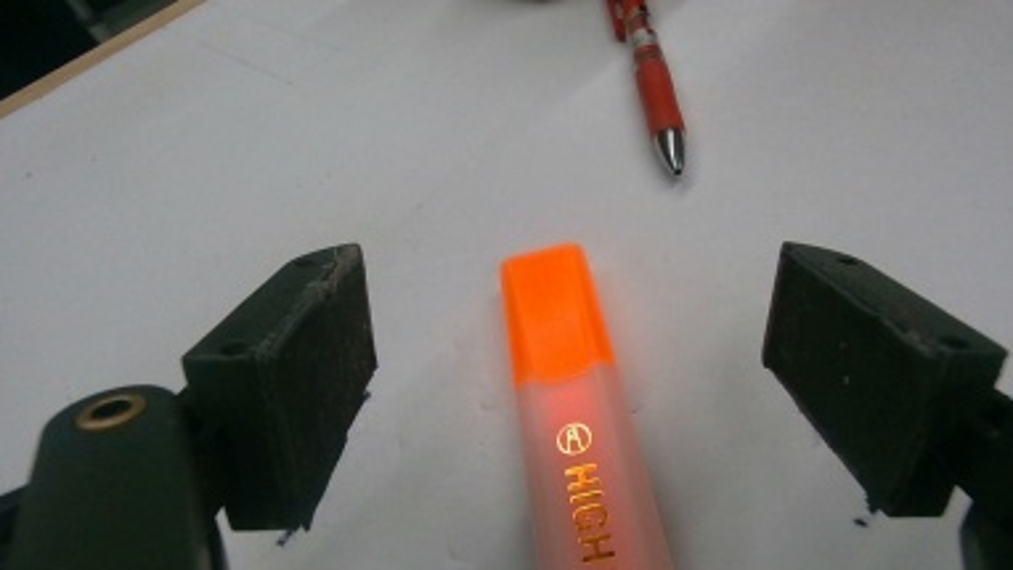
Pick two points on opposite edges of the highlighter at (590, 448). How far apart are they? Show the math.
Real span: about 2.3 cm
Endpoints: (527, 464), (635, 437)
Span in the image = sqrt((635 - 527)^2 + (464 - 437)^2) = 111 px
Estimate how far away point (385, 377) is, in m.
0.15
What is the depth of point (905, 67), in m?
0.19
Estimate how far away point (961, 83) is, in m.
0.18
